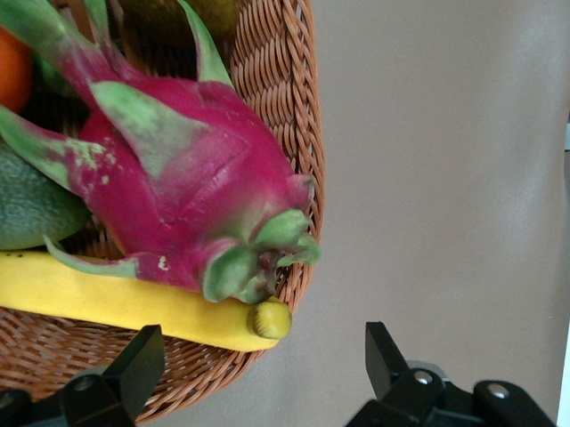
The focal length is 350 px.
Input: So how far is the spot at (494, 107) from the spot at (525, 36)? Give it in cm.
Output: They're about 6.6 centimeters apart.
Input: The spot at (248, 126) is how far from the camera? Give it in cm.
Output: Close to 15.5 centimeters.
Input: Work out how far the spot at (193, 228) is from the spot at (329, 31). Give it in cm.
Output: approx 20.2 centimeters
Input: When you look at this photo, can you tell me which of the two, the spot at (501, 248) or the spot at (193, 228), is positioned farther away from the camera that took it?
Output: The spot at (501, 248) is deeper.
